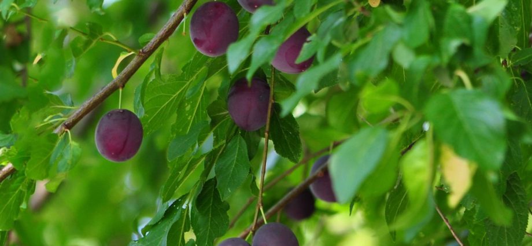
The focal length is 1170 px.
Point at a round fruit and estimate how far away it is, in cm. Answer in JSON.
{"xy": [118, 135], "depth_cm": 72.1}
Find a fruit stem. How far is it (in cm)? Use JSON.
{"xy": [264, 153], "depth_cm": 69.1}
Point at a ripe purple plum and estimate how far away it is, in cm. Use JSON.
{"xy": [248, 103], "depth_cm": 71.0}
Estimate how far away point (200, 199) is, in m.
0.719
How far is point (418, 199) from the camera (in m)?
0.484
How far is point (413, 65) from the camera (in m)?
0.507
